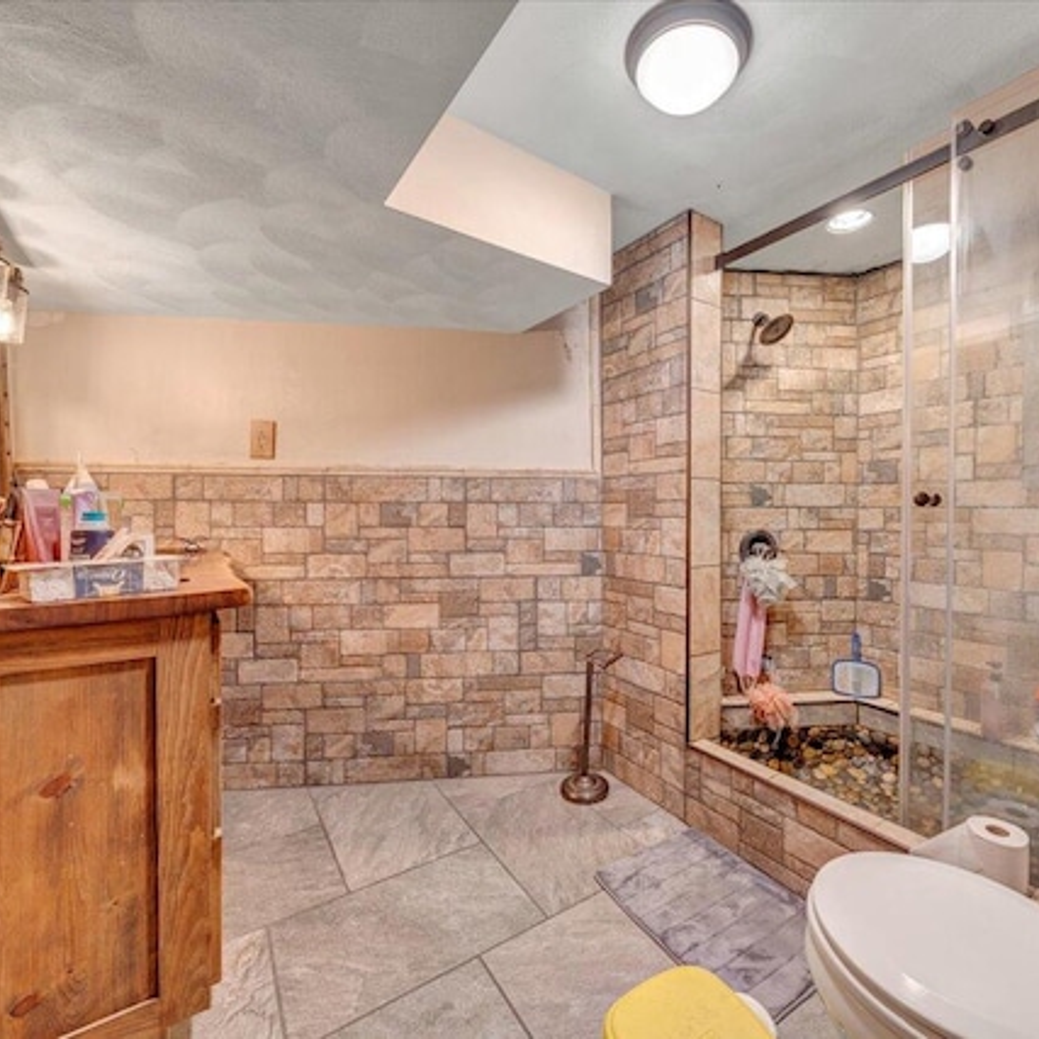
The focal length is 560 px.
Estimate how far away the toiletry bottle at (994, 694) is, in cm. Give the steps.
Edge pixels: (992, 660), (992, 738)
Physical size ≈ 23.8 cm
Size in the image = 738 − 660 = 78 px
Depth = focal length × physical size / size in the image = 560 × 23.8 / 78 = 170.9 cm
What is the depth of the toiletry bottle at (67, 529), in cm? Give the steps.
Edge pixels: (66, 489), (66, 562)
Physical size ≈ 14.3 cm
Size in the image = 562 − 489 = 73 px
Depth = focal length × physical size / size in the image = 560 × 14.3 / 73 = 109.7 cm
